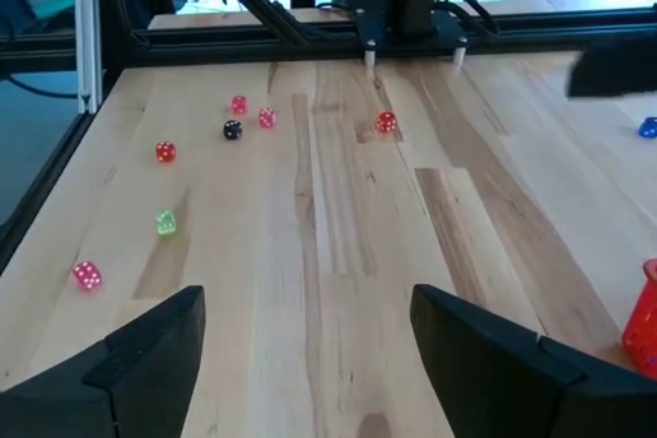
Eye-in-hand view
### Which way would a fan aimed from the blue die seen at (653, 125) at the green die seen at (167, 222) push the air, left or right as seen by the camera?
left

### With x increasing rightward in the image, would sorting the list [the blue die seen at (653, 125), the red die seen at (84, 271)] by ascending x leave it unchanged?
no

